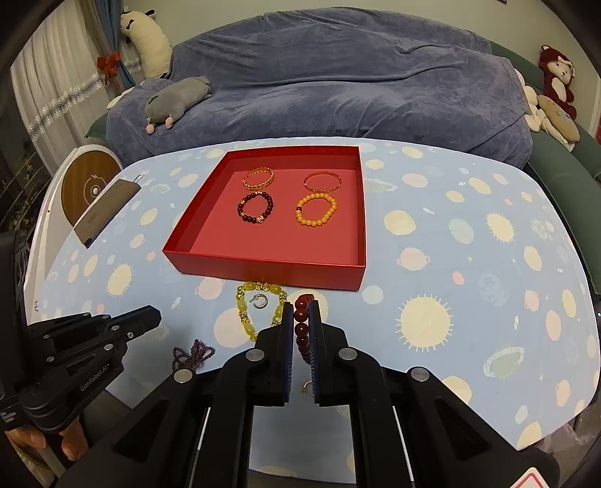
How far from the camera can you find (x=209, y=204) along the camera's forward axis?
0.356 meters

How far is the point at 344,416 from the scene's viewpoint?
178 mm

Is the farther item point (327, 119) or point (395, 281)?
point (327, 119)

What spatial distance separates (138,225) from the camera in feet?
1.251

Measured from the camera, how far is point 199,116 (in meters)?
0.881

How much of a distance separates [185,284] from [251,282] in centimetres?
9.9

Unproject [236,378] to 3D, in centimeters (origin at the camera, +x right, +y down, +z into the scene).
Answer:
(-2.0, 3.9, 6.2)

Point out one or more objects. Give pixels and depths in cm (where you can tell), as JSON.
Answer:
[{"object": "dark red bead bracelet", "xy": [301, 330]}, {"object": "yellow bead bracelet", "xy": [260, 312]}, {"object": "red open box", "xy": [263, 268], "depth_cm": 24.4}, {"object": "small purple bead strand", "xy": [194, 355]}, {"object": "brown pouch", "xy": [107, 210], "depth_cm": 41.3}]

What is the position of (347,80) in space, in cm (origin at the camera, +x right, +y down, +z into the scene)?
(23.3, -87.9, 93.8)

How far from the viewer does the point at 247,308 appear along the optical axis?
25.7cm

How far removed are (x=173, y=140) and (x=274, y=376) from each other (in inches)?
47.04

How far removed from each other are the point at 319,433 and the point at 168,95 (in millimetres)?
1352

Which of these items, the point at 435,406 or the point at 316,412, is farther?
the point at 316,412

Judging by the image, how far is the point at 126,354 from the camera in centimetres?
22.8

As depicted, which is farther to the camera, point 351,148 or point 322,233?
point 351,148

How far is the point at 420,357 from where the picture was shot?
201mm

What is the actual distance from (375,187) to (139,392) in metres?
0.454

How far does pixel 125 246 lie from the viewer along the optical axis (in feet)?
1.145
